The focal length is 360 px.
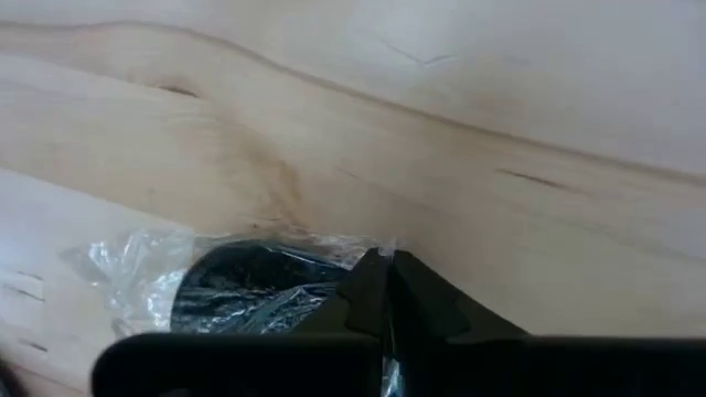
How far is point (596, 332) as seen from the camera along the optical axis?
0.096 metres

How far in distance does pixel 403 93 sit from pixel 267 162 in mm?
45

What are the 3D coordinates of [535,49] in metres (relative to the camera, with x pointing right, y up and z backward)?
(0.043, 0.035, -0.083)

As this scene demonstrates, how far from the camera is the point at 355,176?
0.102 meters

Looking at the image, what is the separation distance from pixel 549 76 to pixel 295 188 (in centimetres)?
7.3

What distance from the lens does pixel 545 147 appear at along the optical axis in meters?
0.087

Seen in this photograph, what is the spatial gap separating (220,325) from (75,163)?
0.078 meters

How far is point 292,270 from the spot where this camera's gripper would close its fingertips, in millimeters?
30

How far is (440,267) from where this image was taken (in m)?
0.102

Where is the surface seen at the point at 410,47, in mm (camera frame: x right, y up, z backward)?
(14, 38, -90)

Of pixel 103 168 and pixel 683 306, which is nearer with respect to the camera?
pixel 683 306

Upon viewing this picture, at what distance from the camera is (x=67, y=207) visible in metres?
0.133

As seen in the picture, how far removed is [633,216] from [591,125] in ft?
0.082

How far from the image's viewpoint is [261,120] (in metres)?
0.105

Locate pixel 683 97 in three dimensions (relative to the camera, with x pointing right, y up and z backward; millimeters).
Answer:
(73, 23, -78)

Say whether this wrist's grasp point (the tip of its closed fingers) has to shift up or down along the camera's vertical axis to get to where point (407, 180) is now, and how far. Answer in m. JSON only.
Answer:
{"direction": "up", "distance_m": 0.024}

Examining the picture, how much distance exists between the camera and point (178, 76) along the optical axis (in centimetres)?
10.8

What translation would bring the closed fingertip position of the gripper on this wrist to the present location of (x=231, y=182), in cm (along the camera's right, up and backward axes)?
(-4.9, 2.4, -0.3)

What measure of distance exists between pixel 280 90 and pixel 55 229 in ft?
0.364

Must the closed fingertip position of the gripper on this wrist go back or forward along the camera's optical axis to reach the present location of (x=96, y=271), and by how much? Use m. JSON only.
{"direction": "forward", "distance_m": 0.029}

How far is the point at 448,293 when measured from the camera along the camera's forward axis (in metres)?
0.074

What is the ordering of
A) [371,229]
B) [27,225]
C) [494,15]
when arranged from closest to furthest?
1. [494,15]
2. [371,229]
3. [27,225]

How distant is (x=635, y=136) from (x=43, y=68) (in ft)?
0.582

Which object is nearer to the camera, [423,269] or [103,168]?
[423,269]

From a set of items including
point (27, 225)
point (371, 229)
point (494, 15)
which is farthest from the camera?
point (27, 225)

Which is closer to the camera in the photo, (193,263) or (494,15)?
(494,15)

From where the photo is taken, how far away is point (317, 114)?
0.100 meters
